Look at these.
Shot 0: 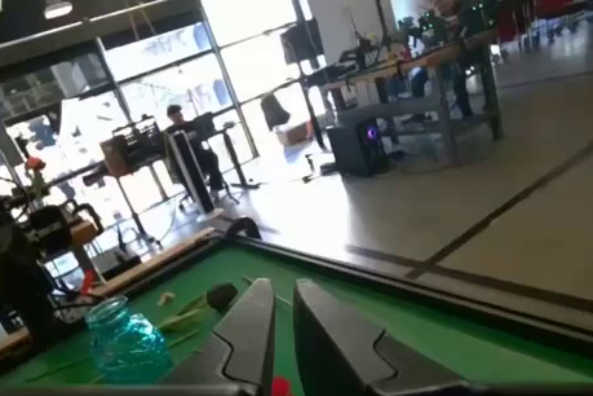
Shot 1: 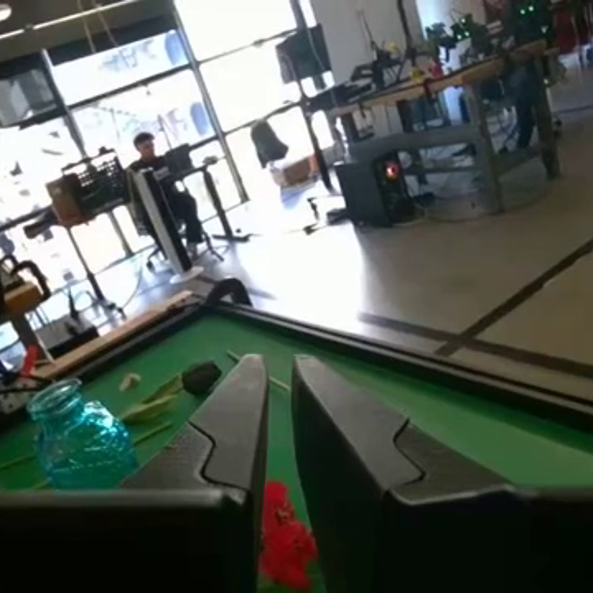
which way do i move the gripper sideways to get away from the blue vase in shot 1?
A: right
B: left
A
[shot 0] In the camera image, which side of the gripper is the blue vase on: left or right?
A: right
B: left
B
